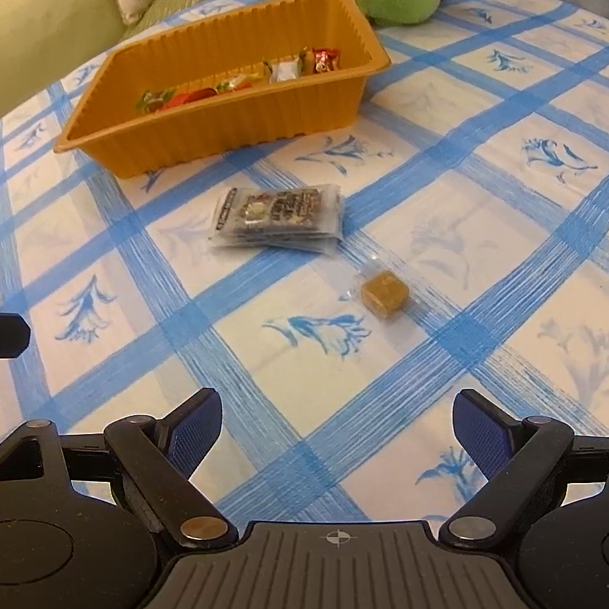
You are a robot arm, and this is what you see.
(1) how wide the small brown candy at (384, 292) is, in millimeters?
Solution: about 24 mm
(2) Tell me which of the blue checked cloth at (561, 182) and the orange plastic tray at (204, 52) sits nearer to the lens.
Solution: the blue checked cloth
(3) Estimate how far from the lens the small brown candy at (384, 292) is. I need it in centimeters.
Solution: about 24 cm
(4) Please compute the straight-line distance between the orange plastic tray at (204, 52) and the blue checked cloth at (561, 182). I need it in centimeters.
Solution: about 38 cm
